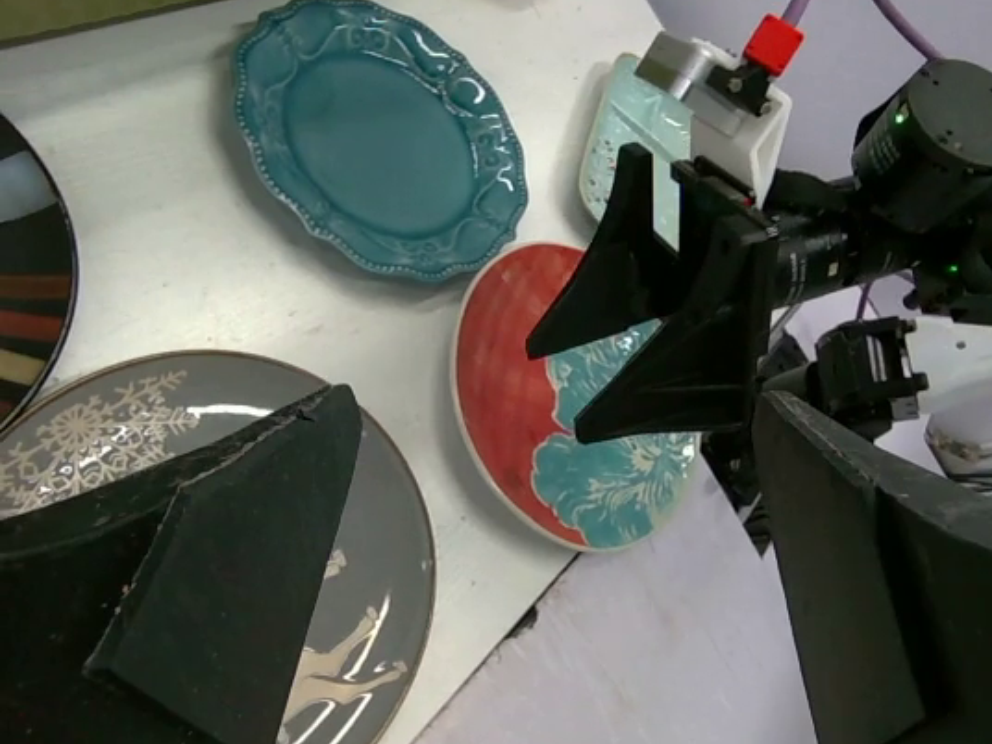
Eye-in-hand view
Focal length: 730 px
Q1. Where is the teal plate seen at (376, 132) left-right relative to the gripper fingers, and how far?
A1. From here, 5.1 inches to the left.

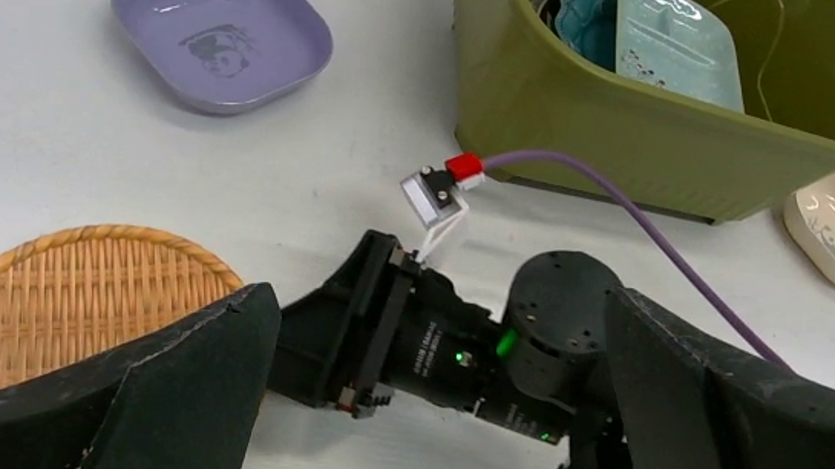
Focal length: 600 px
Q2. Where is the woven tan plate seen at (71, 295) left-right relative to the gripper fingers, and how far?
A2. From here, 8.9 inches to the left.

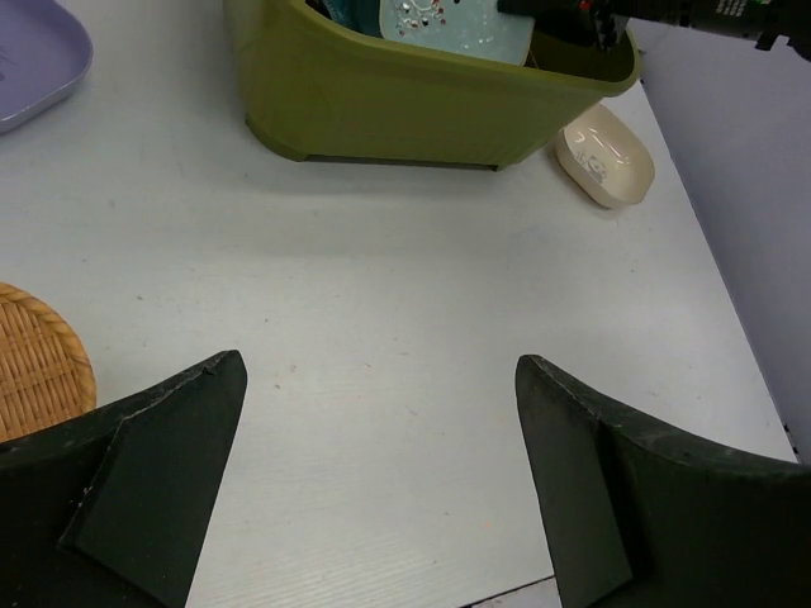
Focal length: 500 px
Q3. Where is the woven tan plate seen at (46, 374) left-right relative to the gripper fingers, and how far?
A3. From here, 8.6 inches to the left.

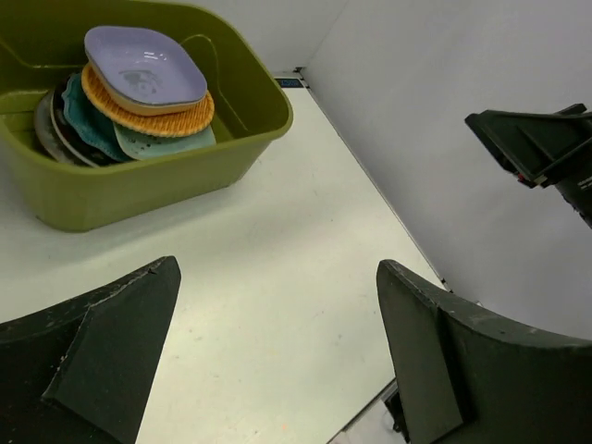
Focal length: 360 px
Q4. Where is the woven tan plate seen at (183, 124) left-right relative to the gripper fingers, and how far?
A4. From here, 5.5 inches to the left.

